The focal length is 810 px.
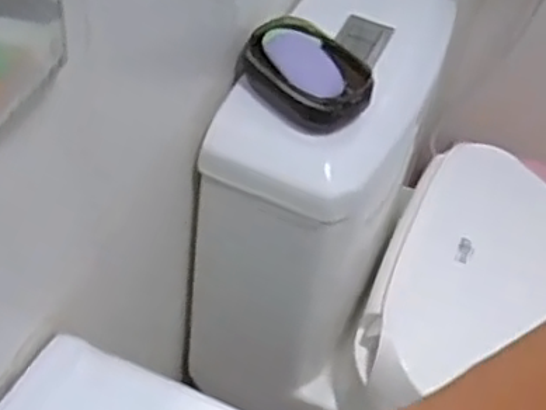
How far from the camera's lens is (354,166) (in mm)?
705

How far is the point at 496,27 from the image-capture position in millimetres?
1298

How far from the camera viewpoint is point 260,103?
0.71m

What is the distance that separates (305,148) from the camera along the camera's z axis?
702 mm

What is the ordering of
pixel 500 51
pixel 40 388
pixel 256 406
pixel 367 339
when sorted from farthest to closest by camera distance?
pixel 500 51, pixel 256 406, pixel 367 339, pixel 40 388

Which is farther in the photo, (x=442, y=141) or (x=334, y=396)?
(x=442, y=141)

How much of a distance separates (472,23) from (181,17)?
0.69 metres

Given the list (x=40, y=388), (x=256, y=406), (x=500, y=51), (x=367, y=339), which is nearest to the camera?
(x=40, y=388)

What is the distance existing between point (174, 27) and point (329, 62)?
0.14m

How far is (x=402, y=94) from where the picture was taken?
0.79 m

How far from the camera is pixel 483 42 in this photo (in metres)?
1.33

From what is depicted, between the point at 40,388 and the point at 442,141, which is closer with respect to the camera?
the point at 40,388

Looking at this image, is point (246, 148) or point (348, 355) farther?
point (348, 355)

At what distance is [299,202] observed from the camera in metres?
0.70

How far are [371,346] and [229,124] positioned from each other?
286 mm

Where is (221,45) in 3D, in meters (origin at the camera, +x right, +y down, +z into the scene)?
(-0.048, -0.148, 0.753)

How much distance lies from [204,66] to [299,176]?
0.14 meters

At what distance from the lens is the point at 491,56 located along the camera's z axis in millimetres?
1358

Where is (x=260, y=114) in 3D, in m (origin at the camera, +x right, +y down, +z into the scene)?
(-0.011, -0.079, 0.706)

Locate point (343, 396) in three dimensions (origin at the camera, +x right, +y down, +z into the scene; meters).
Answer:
(0.076, 0.209, 0.893)

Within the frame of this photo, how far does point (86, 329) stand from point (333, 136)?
261 mm

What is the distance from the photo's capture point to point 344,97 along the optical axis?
2.238 ft

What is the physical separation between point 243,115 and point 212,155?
0.143 ft
